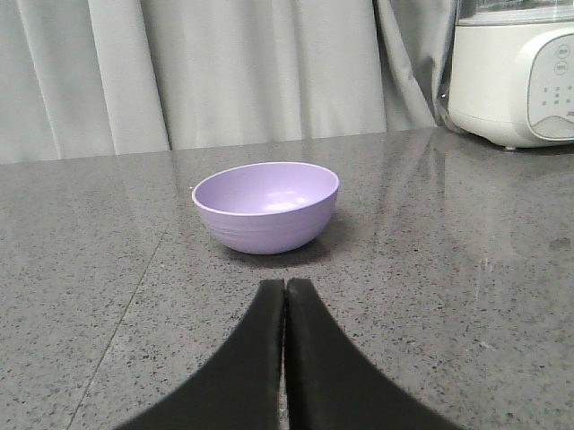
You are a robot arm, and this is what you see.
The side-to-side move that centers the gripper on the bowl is 1.9 cm left.
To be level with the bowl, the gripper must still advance 33.2 cm.
